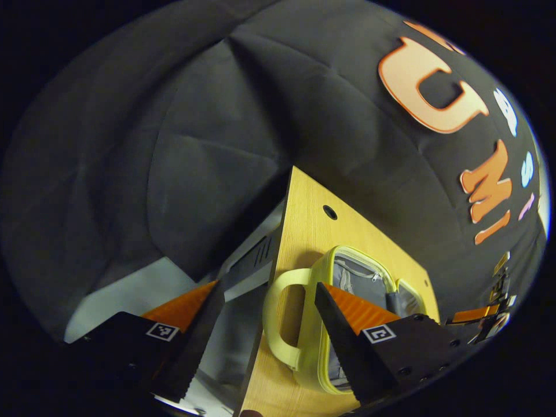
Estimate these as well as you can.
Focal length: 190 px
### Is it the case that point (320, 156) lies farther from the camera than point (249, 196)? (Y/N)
N.

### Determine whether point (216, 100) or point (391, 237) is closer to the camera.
Point (216, 100) is in front.

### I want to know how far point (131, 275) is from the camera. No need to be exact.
It's about 64 centimetres away.

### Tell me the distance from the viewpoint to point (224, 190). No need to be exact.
58 centimetres from the camera.

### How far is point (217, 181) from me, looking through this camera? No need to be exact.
Looks like 55 centimetres.

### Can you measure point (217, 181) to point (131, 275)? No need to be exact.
The distance is about 72 centimetres.

